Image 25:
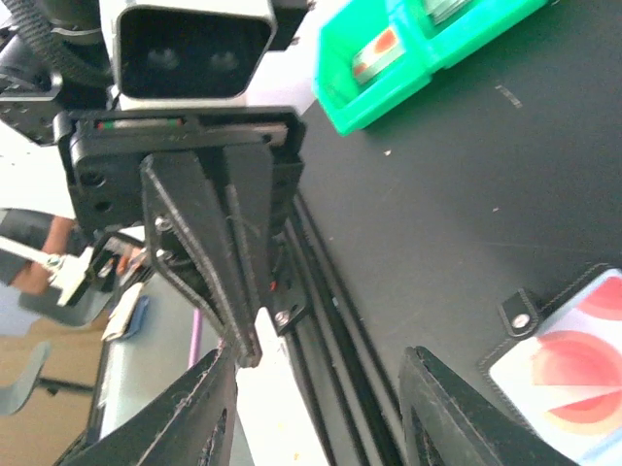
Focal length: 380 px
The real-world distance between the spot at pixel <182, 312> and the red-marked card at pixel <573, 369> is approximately 55.0 centimeters.
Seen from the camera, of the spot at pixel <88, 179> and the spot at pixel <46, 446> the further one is the spot at pixel <46, 446>.
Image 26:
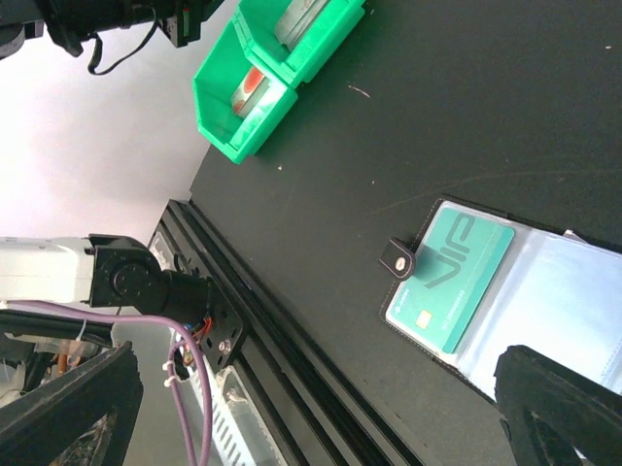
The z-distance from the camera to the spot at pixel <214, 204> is 57.4 centimeters.
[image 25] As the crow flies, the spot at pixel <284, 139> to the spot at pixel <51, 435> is 238.0 centimeters.
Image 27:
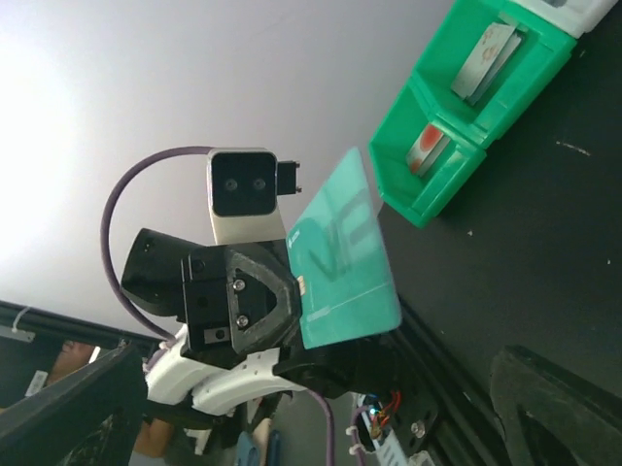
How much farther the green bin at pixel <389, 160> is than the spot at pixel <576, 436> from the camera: 50.1 centimeters.
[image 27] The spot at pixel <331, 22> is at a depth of 61.5 centimeters.
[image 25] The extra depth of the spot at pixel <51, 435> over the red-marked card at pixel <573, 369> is 168.3 centimeters.
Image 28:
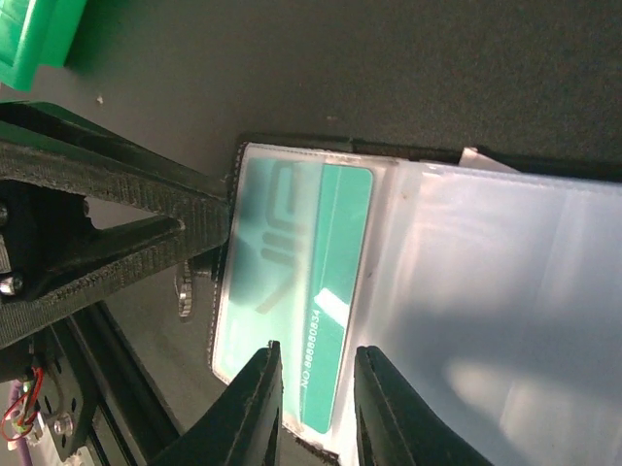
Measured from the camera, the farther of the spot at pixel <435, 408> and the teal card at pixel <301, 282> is the teal card at pixel <301, 282>.
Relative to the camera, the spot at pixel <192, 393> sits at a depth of 18.1 centimeters.
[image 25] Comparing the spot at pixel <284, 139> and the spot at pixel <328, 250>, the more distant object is the spot at pixel <328, 250>.
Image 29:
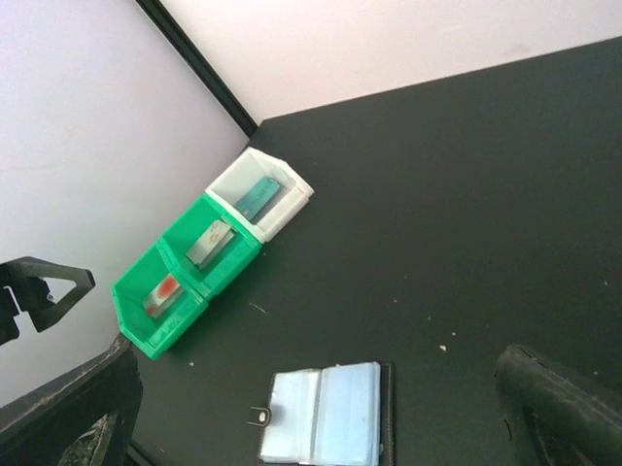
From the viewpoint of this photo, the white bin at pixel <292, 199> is 60.6 centimeters away.
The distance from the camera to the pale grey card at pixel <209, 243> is 69.5 centimeters.
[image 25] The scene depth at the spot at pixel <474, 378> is 25.2 centimeters.
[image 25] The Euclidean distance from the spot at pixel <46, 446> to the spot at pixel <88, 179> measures 236.6 centimeters.
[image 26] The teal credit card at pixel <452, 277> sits 24.5 centimeters from the camera.
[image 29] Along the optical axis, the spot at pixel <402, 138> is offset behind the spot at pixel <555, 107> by 13.0 centimeters.
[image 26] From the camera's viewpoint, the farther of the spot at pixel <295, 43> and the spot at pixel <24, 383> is the spot at pixel <24, 383>.
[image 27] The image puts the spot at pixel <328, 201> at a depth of 13.6 centimeters.
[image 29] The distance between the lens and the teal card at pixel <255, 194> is 72.0 centimeters.
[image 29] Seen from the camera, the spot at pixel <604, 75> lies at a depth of 46.8 centimeters.
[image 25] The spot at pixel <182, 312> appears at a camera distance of 62.6 centimeters.
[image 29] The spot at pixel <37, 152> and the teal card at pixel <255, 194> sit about 39.2 centimeters from each other.
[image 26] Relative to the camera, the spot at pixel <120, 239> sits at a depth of 41.4 centimeters.
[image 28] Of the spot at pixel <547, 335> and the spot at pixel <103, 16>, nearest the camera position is the spot at pixel <547, 335>.
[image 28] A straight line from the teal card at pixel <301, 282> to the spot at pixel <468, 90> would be 7.5 centimeters long.
